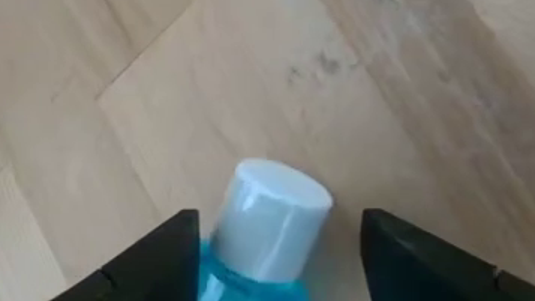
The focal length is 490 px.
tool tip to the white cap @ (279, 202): 1.0 cm.
